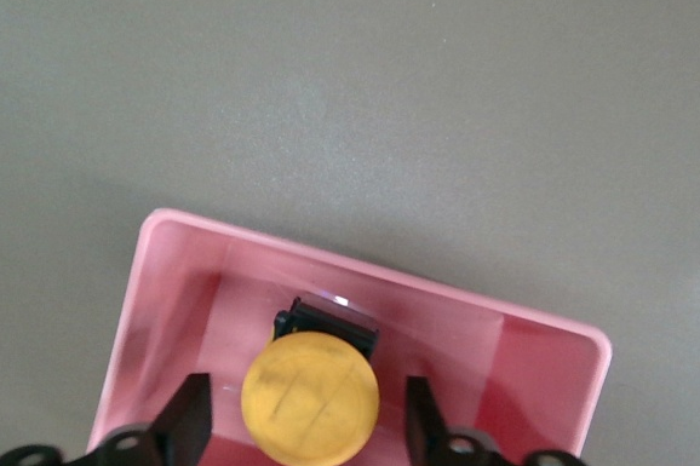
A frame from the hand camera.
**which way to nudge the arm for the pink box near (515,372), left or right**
Right

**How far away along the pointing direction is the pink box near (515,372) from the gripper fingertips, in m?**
0.02 metres

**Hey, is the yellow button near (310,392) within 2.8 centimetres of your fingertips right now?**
Nope

